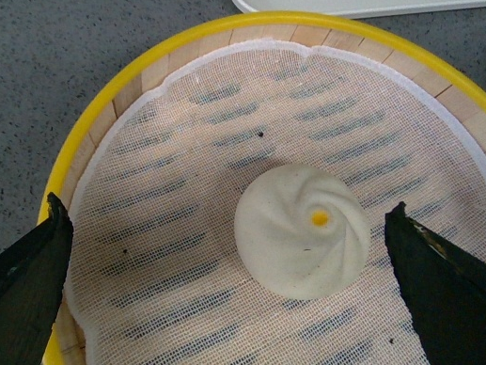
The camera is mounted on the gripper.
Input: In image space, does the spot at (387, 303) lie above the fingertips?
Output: no
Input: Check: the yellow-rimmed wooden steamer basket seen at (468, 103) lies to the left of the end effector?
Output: no
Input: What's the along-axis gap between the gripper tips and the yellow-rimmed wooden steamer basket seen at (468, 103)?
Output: around 0.086 meters
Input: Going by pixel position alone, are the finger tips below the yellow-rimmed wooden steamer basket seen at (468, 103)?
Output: yes
